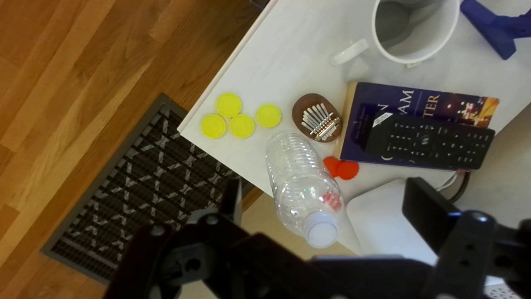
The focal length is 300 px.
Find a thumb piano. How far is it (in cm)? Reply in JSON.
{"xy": [317, 118], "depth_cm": 38.3}
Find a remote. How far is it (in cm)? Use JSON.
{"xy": [431, 139], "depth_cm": 37.3}
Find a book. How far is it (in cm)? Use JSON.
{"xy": [360, 99], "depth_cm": 37.3}
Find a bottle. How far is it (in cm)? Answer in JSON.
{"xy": [296, 178], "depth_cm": 27.1}
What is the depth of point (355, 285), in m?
0.082
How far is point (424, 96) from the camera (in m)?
0.380
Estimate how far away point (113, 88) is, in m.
0.997
